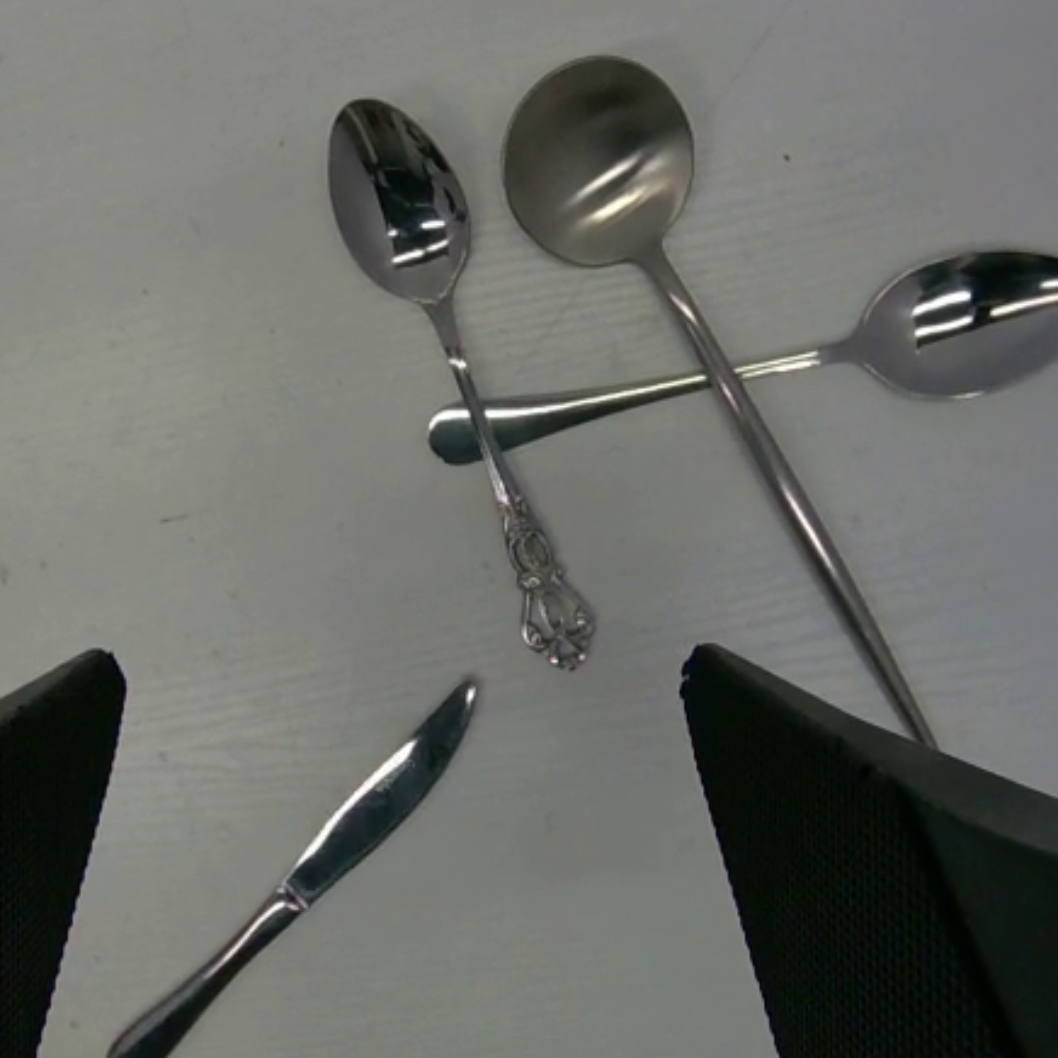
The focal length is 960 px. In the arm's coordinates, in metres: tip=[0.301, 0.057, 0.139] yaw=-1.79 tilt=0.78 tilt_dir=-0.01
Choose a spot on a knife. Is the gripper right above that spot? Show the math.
Knife: pixel (370, 816)
Where the gripper would land: (498, 542)
Error right in the image ≈ -0.040 m
Error up in the image ≈ -0.087 m
Image right, in the arm's axes = (cos(yaw), sin(yaw)) = (cos(-1.79), sin(-1.79)) = (-0.217, -0.976)
Image up, in the arm's axes = (-sin(yaw), cos(yaw)) = (0.976, -0.217)
Move = error right × image right + error up × image up = -0.040 × (-0.217, -0.976) + (-0.087) × (0.976, -0.217) = (-0.076, 0.058) m
Target = tip + move = (0.301, 0.057) + (-0.076, 0.058) = (0.225, 0.115) m
Length of the move = √((-0.076)² + 0.058²) = 0.096 m
Lined up (within 0.02 m)? 0.096 ≥ 0.02, so no
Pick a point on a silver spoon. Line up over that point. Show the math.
Silver spoon: pixel (600, 141)
Where the gripper would land: (498, 542)
Error right in the image ≈ 0.027 m
Error up in the image ≈ 0.103 m
Image right, in the arm's axes = (cos(yaw), sin(yaw)) = (cos(-1.79), sin(-1.79)) = (-0.217, -0.976)
Image up, in the arm's axes = (-sin(yaw), cos(yaw)) = (0.976, -0.217)
Move = error right × image right + error up × image up = 0.027 × (-0.217, -0.976) + 0.103 × (0.976, -0.217) = (0.095, -0.049) m
Target = tip + move = (0.301, 0.057) + (0.095, -0.049) = (0.396, 0.008) m
Length of the move = √(0.095² + (-0.049)²) = 0.107 m
Lined up before the move (within 0.02 m)? 0.107 ≥ 0.02, so no
